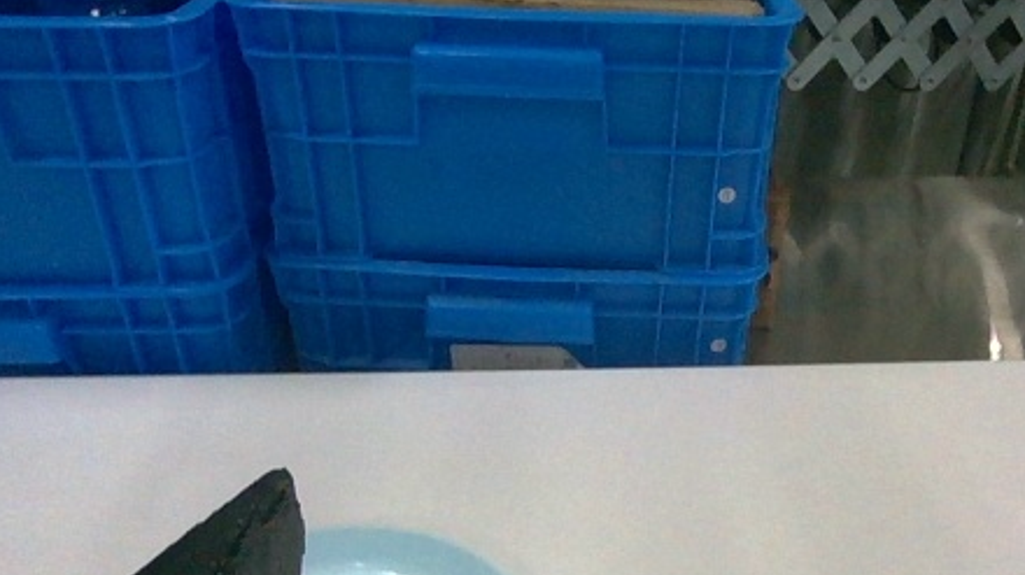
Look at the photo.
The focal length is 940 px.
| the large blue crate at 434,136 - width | 15 cm |
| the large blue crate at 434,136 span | 29 cm |
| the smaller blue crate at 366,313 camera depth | 59 cm |
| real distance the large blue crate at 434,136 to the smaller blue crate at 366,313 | 13 cm |
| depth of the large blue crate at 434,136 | 53 cm |
